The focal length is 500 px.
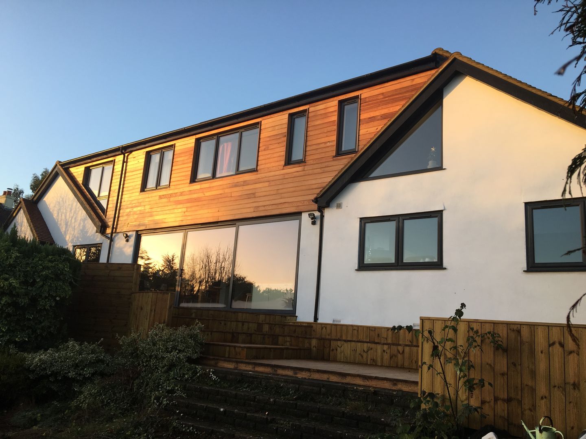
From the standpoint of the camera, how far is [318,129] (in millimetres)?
11734

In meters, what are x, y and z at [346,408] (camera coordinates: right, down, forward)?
(0.60, 2.14, 5.59)

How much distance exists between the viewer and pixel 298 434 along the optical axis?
207 inches

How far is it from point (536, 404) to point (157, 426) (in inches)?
163

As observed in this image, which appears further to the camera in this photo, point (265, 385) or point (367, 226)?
point (367, 226)

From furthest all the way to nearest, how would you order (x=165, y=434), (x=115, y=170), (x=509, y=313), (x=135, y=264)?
1. (x=115, y=170)
2. (x=135, y=264)
3. (x=509, y=313)
4. (x=165, y=434)

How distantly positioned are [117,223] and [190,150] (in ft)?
12.0

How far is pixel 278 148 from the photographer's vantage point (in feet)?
40.4

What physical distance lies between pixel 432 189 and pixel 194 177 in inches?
294

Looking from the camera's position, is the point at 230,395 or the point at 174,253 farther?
the point at 174,253

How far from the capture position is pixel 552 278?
302 inches

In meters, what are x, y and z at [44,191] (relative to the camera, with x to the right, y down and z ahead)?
(-9.52, -1.08, 18.95)

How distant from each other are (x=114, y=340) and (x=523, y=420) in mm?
7250

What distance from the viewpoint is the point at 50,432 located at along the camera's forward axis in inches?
238

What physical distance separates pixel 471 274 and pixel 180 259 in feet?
27.4

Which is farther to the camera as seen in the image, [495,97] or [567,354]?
[495,97]

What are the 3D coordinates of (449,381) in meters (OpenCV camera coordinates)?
(1.59, 1.65, 5.02)

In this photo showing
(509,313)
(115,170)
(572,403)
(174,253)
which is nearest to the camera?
(572,403)

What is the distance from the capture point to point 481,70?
894 cm

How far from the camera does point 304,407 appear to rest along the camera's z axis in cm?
580

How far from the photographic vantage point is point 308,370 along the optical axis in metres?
6.72

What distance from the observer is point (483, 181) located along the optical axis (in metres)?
8.70

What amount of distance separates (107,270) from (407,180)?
624cm
